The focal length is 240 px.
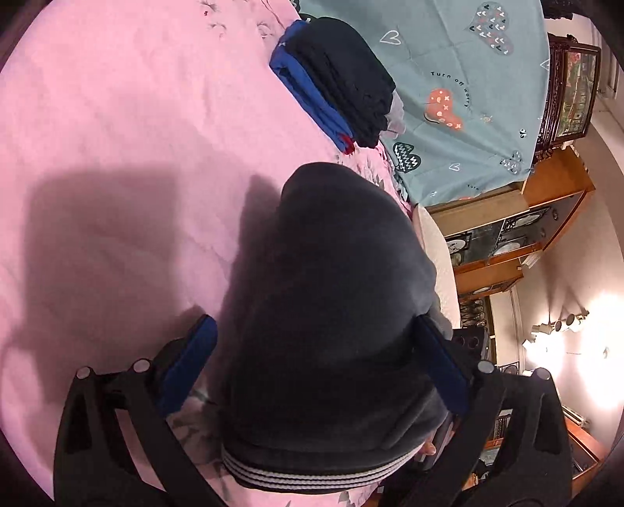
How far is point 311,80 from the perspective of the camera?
0.830 ft

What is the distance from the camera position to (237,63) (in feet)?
0.58

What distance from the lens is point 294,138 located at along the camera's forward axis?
244mm

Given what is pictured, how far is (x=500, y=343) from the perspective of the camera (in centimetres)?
280.2

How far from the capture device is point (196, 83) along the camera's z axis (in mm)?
133

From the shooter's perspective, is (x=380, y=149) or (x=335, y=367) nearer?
(x=335, y=367)

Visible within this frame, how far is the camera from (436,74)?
1.381 ft

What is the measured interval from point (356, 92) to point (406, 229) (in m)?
0.25

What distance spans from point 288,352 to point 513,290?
445.6cm

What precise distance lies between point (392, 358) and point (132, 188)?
5.85 inches

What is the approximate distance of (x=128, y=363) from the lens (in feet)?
0.24

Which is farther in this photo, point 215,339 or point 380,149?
point 380,149

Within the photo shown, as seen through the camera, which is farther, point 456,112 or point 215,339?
point 456,112

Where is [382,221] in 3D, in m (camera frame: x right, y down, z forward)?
(0.036, -0.014, 0.120)

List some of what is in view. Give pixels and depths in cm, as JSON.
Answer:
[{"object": "pink bedsheet", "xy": [117, 156], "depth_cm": 8.4}, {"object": "teal heart-print cover", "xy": [460, 90], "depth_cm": 44.9}]

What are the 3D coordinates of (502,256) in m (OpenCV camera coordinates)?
(1.688, 0.075, 1.624)

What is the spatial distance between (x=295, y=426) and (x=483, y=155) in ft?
3.11

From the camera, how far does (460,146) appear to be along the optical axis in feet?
2.10
